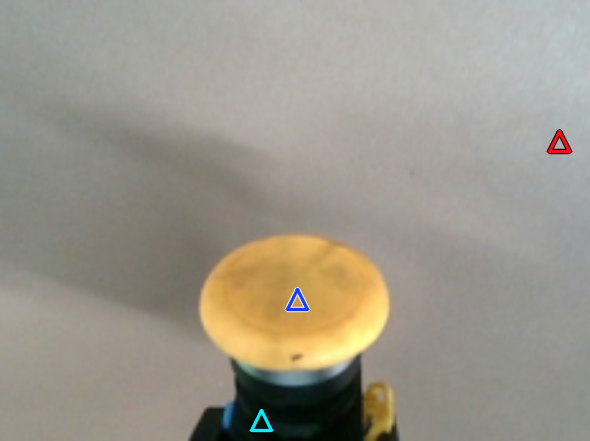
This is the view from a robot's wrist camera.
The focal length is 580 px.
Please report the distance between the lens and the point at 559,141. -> 20.0 cm.
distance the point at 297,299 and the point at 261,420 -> 3.0 cm.
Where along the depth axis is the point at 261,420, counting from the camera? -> 12.4 cm.
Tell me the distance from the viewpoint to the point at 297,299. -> 11.5 cm.
